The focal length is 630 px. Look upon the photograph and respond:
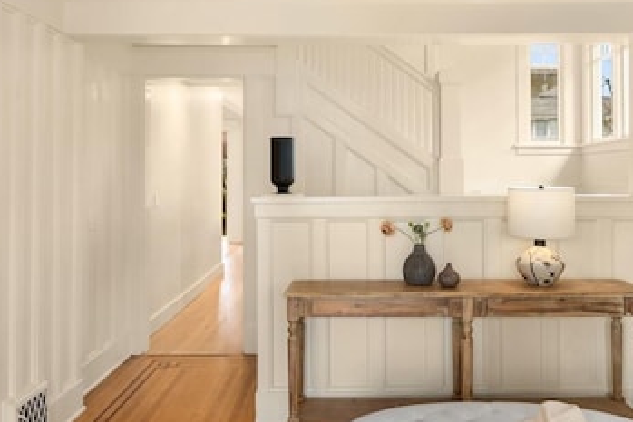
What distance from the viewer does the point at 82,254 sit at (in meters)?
4.24

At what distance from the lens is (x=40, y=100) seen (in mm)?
3538

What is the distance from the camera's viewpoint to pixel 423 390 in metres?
3.79

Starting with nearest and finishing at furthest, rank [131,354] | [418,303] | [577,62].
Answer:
[418,303]
[131,354]
[577,62]

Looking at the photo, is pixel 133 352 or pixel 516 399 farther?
pixel 133 352

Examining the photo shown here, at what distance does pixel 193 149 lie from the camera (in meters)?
7.60

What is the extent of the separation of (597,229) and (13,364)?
3.37m

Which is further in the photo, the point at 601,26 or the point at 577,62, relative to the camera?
the point at 577,62

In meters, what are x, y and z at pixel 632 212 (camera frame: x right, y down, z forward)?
(1.91, 0.01, 3.70)

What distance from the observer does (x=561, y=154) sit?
6.68 m

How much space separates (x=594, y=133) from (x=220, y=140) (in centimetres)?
517

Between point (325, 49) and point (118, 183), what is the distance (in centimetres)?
208

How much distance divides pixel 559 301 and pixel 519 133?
3861 mm

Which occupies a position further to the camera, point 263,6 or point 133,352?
point 133,352

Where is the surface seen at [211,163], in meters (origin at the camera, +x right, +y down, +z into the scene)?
(-1.44, -0.65, 8.75)

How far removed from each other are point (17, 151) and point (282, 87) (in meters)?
2.54

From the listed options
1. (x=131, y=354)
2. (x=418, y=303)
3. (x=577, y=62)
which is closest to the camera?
(x=418, y=303)

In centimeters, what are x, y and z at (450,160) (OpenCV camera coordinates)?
(123, -46, 568)

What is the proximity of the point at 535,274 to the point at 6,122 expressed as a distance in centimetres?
288

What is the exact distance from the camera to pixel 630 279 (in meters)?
3.71

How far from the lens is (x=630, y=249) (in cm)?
372

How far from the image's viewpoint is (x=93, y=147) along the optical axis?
176 inches

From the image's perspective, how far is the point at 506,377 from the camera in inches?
149
